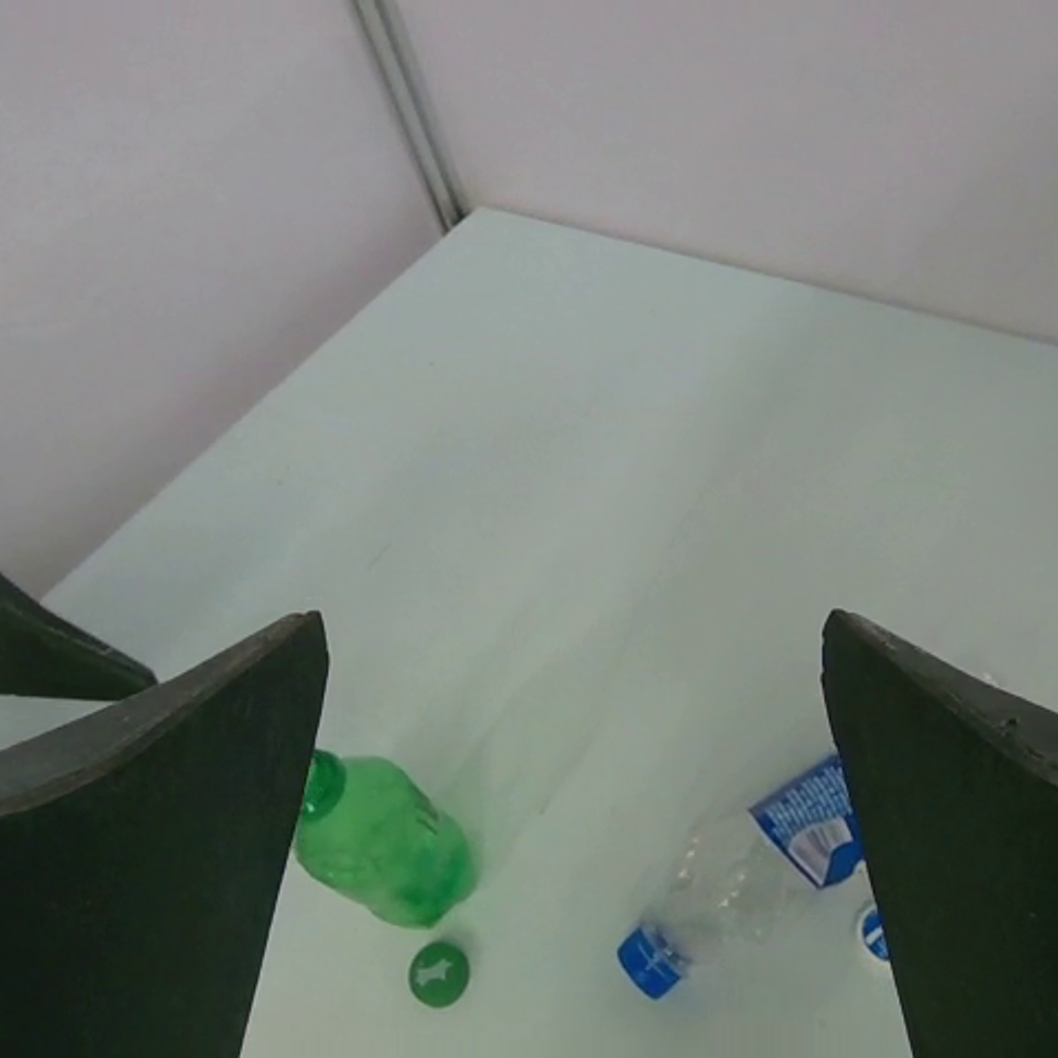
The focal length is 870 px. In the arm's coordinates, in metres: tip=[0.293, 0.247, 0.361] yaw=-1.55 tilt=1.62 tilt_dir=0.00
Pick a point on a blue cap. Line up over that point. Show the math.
Blue cap: pixel (653, 968)
Going straight down, the gripper lands at: (760, 1049)
Offset right in the picture ≈ -0.043 m
Offset up in the picture ≈ 0.032 m
Picture right, in the arm's axes = (cos(yaw), sin(yaw)) = (cos(-1.55), sin(-1.55)) = (0.021, -1.000)
Picture up, in the arm's axes = (-sin(yaw), cos(yaw)) = (1.000, 0.021)
Move = offset right · picture right + offset up · picture up = -0.043 · (0.021, -1.000) + 0.032 · (1.000, 0.021) = (0.031, 0.044) m
Target = tip + move = (0.293, 0.247) + (0.031, 0.044) = (0.324, 0.291) m
Distance to move = √(0.031² + 0.044²) = 0.054 m
Already lined up (within 0.02 m)? 0.054 ≥ 0.02, so no
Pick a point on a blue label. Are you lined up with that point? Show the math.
Blue label: pixel (805, 816)
Going straight down, the gripper lands at: (760, 1049)
Offset right in the picture ≈ 0.038 m
Offset up in the picture ≈ 0.081 m
Picture right, in the arm's axes = (cos(yaw), sin(yaw)) = (cos(-1.55), sin(-1.55)) = (0.021, -1.000)
Picture up, in the arm's axes = (-sin(yaw), cos(yaw)) = (1.000, 0.021)
Move = offset right · picture right + offset up · picture up = 0.038 · (0.021, -1.000) + 0.081 · (1.000, 0.021) = (0.082, -0.036) m
Target = tip + move = (0.293, 0.247) + (0.082, -0.036) = (0.375, 0.211) m
Distance to move = √(0.082² + (-0.036)²) = 0.090 m
Lined up (within 0.02 m)? 0.090 ≥ 0.02, so no
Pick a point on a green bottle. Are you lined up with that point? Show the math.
Green bottle: pixel (371, 836)
Going straight down, the gripper lands at: (760, 1049)
Offset right in the picture ≈ -0.153 m
Offset up in the picture ≈ 0.071 m
Picture right, in the arm's axes = (cos(yaw), sin(yaw)) = (cos(-1.55), sin(-1.55)) = (0.021, -1.000)
Picture up, in the arm's axes = (-sin(yaw), cos(yaw)) = (1.000, 0.021)
Move = offset right · picture right + offset up · picture up = -0.153 · (0.021, -1.000) + 0.071 · (1.000, 0.021) = (0.068, 0.154) m
Target = tip + move = (0.293, 0.247) + (0.068, 0.154) = (0.361, 0.401) m
Distance to move = √(0.068² + 0.154²) = 0.168 m
Lined up (within 0.02 m)? 0.168 ≥ 0.02, so no
